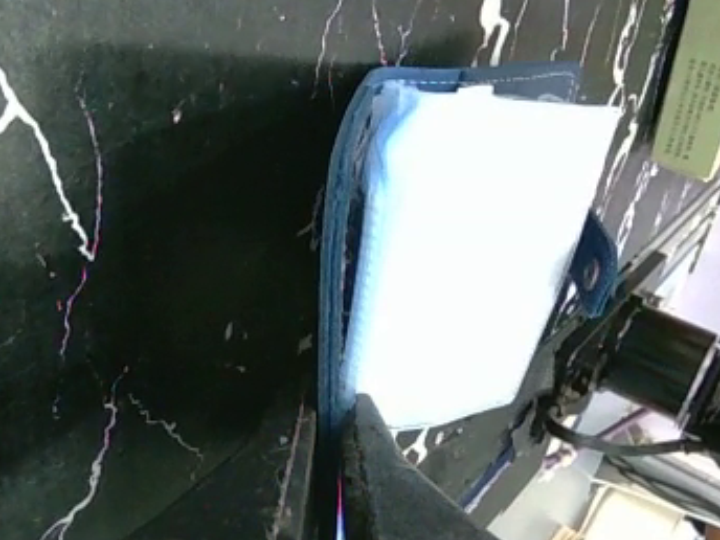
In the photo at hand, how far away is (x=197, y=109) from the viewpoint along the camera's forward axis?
0.137 metres

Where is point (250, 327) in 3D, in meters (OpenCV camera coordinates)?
(-0.024, 0.013, 0.176)

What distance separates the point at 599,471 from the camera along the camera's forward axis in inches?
34.21

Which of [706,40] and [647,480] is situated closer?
[706,40]

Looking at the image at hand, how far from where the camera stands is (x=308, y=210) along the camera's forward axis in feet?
0.584

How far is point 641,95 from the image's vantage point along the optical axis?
0.384 meters

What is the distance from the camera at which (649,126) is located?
0.427 metres

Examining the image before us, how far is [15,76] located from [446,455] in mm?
278

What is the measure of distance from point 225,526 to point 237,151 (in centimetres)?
8.2

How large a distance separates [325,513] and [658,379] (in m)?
0.426

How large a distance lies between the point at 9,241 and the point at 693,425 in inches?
18.22

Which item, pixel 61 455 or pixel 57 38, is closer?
pixel 57 38

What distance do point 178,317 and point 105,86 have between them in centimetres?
5.0

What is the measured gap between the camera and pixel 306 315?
196 millimetres

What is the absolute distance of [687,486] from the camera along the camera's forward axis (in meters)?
0.829

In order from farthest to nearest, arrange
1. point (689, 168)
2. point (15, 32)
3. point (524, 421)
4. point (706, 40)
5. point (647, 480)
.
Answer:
point (647, 480) → point (524, 421) → point (689, 168) → point (706, 40) → point (15, 32)

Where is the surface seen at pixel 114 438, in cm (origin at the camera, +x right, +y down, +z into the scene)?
(-4.6, 3.2, 15.1)

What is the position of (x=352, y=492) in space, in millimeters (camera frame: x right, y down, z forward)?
(-1, 26, 96)

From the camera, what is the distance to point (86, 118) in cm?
11.8

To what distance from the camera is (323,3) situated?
6.08 inches

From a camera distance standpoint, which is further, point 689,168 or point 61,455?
point 689,168

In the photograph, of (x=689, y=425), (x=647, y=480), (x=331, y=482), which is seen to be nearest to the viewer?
(x=331, y=482)

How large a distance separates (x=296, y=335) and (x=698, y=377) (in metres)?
0.376
